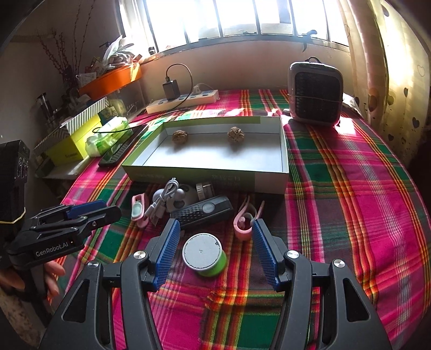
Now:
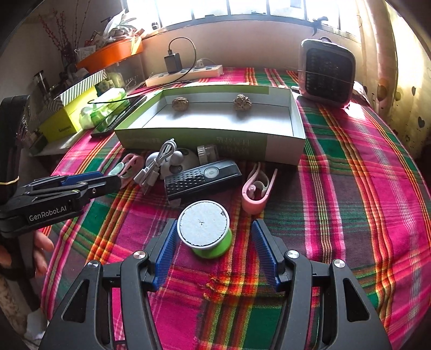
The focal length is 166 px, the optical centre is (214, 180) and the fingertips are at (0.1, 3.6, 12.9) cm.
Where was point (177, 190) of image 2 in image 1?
[181, 224]
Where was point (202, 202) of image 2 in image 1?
[200, 234]
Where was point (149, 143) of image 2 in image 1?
[154, 178]
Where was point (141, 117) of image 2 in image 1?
[144, 151]
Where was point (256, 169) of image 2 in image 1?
[246, 202]
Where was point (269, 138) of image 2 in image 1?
[257, 175]
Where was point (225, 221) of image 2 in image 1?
[218, 249]
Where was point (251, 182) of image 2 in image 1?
[241, 214]
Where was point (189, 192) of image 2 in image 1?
[191, 224]
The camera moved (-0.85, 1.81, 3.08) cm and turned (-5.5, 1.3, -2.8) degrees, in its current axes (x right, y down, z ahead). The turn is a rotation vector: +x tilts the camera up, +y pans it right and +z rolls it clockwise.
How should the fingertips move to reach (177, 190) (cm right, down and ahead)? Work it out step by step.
In image 1: (181, 224)
Lens distortion: small
Without the rotation = (181, 224) rotated by (5.5, -1.3, 2.8) degrees = (176, 206)
Parallax in y = 206 - 190 = 16 px
Pixels from centre = 206 - 180 = 26 px
Depth = (focal length * move down - pixels from centre * move ahead) / parallax = (166 * 1.81 - 26 * 3.08) / 16 = (300.46 - 80.08) / 16 = 220.38 / 16 = 13.8 cm
Right of the camera = (x - centre x) * depth / focal length = (177 - 214) * 13.8 / 166 = -3.1 cm
Down from the camera = (y - centre y) * depth / focal length = (190 - 180) * 13.8 / 166 = 0.8 cm
From the fingertips = (right, down, depth) - fingertips = (-3.1, 0.8, 13.8) - (0.1, 3.6, 12.9) = (-3.2, -2.8, 0.9) cm
Would the fingertips close on that exact spot? no
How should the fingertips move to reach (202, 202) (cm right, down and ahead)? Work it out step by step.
In image 1: (200, 234)
Lens distortion: too large to triangulate
Depth ≈ 11.2 cm
Right of the camera = (x - centre x) * depth / focal length = (202 - 214) * 11.2 / 166 = -0.8 cm
Down from the camera = (y - centre y) * depth / focal length = (202 - 180) * 11.2 / 166 = 1.5 cm
From the fingertips = (right, down, depth) - fingertips = (-0.8, 1.5, 11.2) - (0.1, 3.6, 12.9) = (-0.9, -2.1, -1.7) cm
Would the fingertips close on that exact spot? no
